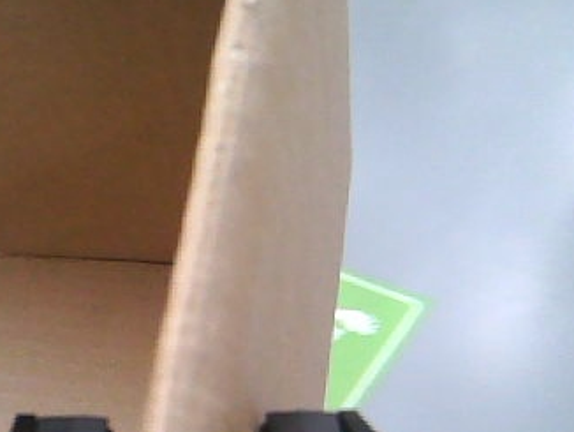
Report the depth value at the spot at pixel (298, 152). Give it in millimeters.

142 millimeters.

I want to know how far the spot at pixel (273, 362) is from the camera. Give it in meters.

0.126 meters.

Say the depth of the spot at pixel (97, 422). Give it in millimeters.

103 millimeters.

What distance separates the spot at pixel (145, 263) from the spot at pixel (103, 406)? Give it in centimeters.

6.2 centimeters.

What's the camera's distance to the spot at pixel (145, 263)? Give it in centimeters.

35.7 centimeters.

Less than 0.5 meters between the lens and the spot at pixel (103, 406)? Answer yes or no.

Yes.

